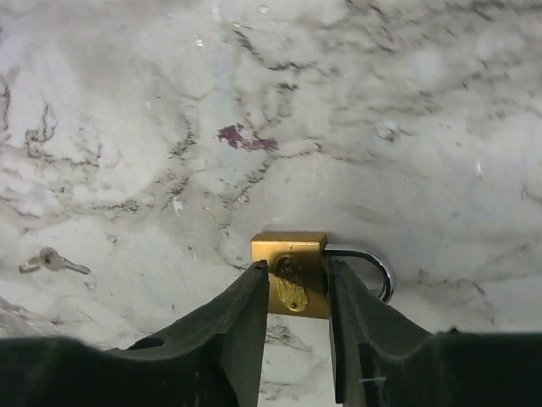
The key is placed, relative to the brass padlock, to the left in this shot.
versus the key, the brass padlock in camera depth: closer
